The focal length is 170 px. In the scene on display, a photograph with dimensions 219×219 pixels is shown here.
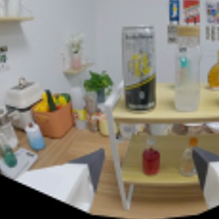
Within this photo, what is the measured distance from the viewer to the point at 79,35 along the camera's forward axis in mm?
1366

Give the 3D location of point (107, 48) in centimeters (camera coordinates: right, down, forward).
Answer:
(-4.1, -77.9, 205.8)

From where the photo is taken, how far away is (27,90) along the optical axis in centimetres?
78.8

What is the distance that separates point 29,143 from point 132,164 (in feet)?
1.736

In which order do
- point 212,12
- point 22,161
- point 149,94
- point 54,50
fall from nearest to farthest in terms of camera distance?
1. point 149,94
2. point 22,161
3. point 54,50
4. point 212,12

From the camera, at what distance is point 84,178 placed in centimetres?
10.0

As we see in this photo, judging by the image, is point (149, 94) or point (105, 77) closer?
point (149, 94)

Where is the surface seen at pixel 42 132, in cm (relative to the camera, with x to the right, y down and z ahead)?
(-34.7, 13.2, 81.1)

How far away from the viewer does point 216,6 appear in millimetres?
1405

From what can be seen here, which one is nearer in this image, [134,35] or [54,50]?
[134,35]

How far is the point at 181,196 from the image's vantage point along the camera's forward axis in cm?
43.0

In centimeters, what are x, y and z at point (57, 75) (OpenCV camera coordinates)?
(-45.1, -27.1, 137.2)

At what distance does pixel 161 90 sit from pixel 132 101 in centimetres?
13.3

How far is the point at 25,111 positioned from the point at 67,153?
0.302 meters

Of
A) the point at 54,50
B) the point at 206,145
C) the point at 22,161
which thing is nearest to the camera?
the point at 206,145

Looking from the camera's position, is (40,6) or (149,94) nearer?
(149,94)

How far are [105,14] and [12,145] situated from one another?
186.6cm

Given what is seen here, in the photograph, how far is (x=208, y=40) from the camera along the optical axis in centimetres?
162.7

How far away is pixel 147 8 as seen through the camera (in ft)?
5.546

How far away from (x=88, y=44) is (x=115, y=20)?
0.472m

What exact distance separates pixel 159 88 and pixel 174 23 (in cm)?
172.4

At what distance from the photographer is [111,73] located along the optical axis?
2189 mm

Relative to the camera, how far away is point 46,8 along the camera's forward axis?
1.047 meters
